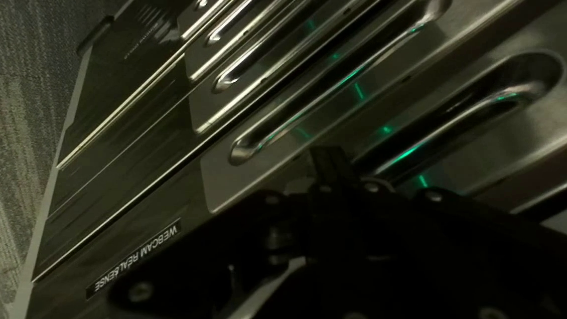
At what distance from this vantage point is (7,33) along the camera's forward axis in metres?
0.884

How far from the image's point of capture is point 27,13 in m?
0.868

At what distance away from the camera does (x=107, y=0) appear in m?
0.892

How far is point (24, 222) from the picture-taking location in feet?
4.268

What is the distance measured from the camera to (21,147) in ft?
3.597

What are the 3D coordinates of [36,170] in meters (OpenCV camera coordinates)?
(-0.799, 0.035, 1.162)

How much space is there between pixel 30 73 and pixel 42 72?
1.21 inches

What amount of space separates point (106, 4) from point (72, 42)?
0.461 feet

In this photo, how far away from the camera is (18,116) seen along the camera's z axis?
1.031 meters

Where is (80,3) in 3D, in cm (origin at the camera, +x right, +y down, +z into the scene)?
(-49.2, -37.9, 88.1)

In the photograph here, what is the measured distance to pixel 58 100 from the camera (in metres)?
1.029

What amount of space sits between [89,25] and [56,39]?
3.66 inches

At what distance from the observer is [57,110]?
1.046 m
